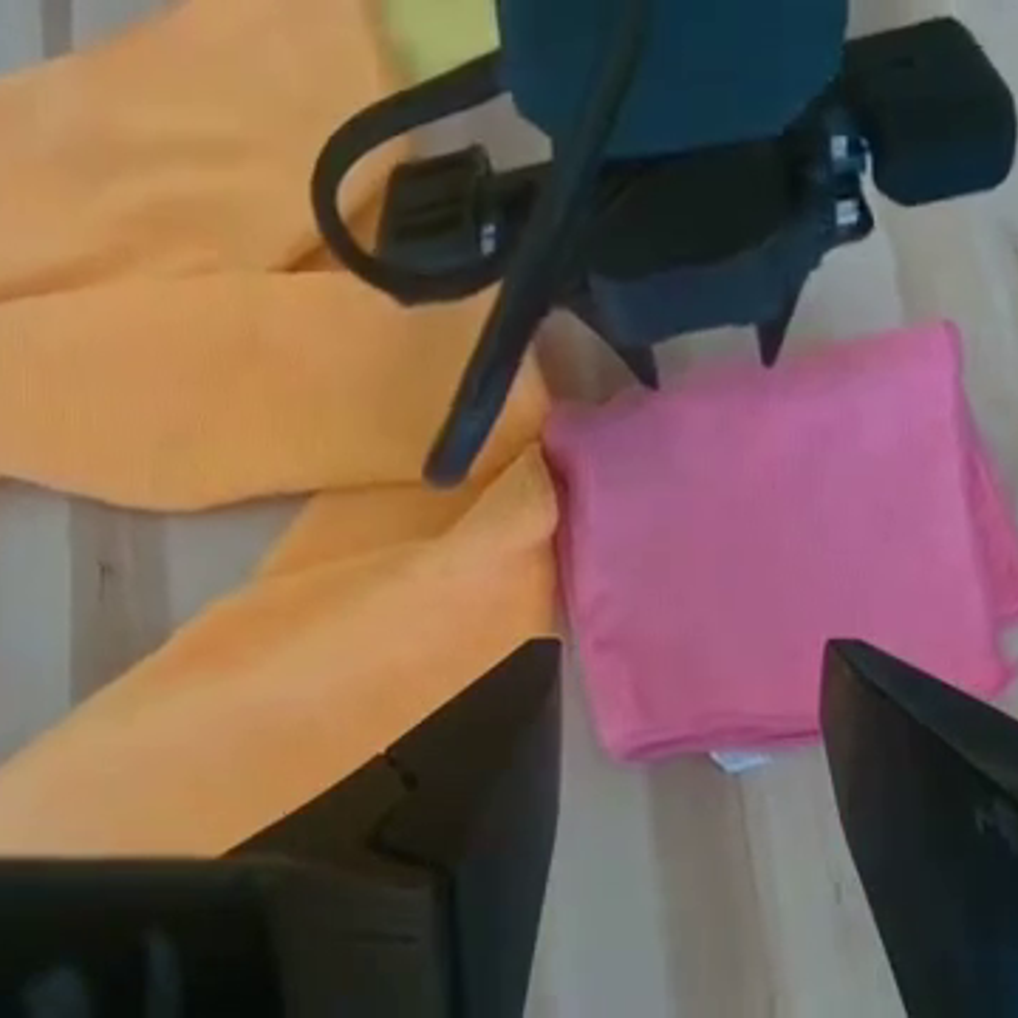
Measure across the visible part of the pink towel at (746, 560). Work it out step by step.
Actual size ≈ 17.9 cm
Opposite edges: (567, 605), (1006, 497)
Size in pixels = √((1006 − 567)² + (605 − 497)²) = 452 px
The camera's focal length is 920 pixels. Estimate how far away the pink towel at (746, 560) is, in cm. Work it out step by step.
Distance = focal length × actual size / size in pixels = 920 × 17.9 / 452 = 36.4 cm
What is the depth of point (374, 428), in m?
0.364
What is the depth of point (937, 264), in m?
0.388
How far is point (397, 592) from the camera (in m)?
0.320
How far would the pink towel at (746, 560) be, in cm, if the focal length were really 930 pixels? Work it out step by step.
Distance = focal length × actual size / size in pixels = 930 × 17.9 / 452 = 36.8 cm
